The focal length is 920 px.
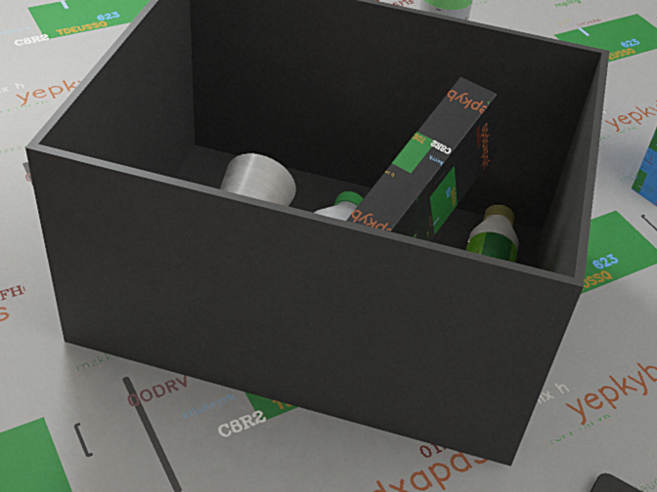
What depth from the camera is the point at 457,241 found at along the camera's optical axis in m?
0.94

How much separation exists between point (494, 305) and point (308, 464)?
21.8cm

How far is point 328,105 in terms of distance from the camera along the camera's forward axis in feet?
3.04

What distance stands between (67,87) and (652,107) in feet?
2.33

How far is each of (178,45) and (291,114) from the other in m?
0.14

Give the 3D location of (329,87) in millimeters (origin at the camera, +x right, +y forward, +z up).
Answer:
(1, 911, 158)

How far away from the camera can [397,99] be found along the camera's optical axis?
2.947 ft

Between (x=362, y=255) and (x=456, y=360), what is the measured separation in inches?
4.62

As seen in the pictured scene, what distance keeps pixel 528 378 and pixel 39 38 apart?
30.43 inches

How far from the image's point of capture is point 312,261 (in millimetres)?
655

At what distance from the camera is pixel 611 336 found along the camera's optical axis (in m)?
0.86

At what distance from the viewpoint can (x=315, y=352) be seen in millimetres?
725

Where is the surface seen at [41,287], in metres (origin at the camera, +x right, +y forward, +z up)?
(-0.266, 0.855, -0.039)

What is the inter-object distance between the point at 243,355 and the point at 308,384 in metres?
0.06

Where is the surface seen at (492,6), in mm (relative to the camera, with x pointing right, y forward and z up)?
(229, 1282, 336)

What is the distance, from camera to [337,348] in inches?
28.10

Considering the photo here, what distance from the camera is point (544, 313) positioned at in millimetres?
627

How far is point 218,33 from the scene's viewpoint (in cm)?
90.4
